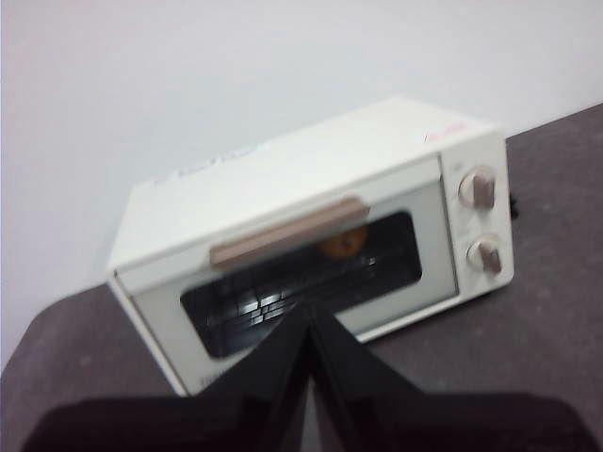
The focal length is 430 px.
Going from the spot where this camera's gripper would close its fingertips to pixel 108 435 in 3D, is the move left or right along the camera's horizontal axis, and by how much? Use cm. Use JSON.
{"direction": "left", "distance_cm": 2.5}

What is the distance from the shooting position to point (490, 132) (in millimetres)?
374

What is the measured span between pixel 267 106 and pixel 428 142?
408 millimetres

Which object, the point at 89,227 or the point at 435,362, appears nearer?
the point at 435,362

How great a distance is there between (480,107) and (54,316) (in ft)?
2.783

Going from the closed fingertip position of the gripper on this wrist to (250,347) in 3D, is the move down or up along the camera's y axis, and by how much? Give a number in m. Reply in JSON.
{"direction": "down", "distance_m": 0.087}

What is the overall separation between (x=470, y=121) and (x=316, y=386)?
0.353 m

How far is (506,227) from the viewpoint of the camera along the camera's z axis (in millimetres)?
422

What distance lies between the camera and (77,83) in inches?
25.54

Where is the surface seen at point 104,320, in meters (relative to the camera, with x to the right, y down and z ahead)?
(-0.318, 0.147, 0.669)

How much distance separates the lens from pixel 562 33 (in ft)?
2.593

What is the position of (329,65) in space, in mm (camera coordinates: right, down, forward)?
(35, -272, 722)

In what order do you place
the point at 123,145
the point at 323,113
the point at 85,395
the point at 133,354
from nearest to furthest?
the point at 85,395
the point at 133,354
the point at 123,145
the point at 323,113

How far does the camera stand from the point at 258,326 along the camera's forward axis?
40.8 cm

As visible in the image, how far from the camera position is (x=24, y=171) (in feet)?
2.228

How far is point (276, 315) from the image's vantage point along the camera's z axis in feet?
1.339

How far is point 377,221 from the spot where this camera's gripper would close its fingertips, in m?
0.276

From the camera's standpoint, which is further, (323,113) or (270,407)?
(323,113)

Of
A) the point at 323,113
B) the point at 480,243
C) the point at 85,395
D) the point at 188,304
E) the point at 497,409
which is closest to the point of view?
the point at 497,409

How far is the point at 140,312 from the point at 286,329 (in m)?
0.295

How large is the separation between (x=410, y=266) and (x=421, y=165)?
107 mm

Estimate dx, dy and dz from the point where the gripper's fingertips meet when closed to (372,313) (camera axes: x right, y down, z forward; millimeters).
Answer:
(64, 59, 312)

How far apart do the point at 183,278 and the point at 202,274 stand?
1.6cm

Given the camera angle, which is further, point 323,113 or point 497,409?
point 323,113

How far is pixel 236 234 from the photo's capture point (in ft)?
1.161

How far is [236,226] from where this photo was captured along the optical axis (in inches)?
13.80

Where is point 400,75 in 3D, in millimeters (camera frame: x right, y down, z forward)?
(162, -266, 755)
